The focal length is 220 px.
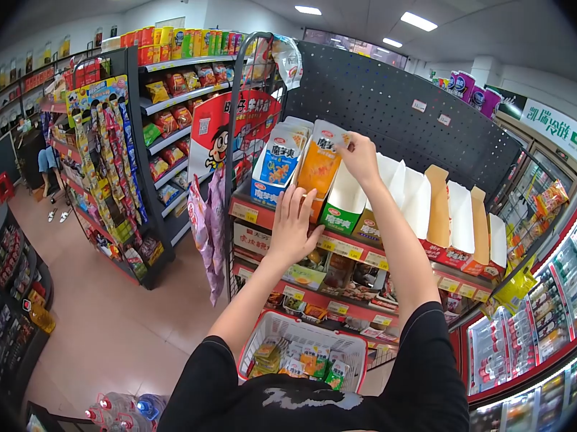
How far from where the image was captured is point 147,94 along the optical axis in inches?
35.36

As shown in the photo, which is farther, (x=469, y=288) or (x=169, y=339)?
(x=169, y=339)

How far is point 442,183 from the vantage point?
48.4 centimetres

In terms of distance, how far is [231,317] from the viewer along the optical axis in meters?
0.351

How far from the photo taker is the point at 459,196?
1.686 ft

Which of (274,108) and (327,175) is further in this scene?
(274,108)

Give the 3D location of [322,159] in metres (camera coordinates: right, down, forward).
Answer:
(0.071, -0.117, 0.445)

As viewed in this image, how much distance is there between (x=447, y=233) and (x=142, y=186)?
54.12 inches

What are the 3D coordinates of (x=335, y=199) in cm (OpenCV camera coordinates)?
(11.2, -4.1, 52.3)

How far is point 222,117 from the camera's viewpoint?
36.6 centimetres

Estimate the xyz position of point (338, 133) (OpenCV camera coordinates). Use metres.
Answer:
(0.096, -0.161, 0.401)

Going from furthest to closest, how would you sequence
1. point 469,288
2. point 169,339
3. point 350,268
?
point 169,339 > point 350,268 > point 469,288

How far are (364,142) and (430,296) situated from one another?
0.925 ft

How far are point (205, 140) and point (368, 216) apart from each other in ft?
1.092

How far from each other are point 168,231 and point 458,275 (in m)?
1.730

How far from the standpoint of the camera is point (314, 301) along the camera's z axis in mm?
735

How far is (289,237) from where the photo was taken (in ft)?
1.286

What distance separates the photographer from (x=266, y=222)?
1.571 ft

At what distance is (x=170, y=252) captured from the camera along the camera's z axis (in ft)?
5.165

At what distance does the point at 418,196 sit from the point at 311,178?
266 mm

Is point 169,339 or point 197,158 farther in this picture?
point 169,339

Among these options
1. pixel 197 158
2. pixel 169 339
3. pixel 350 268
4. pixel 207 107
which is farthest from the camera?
pixel 169 339

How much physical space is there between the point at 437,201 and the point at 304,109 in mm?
454
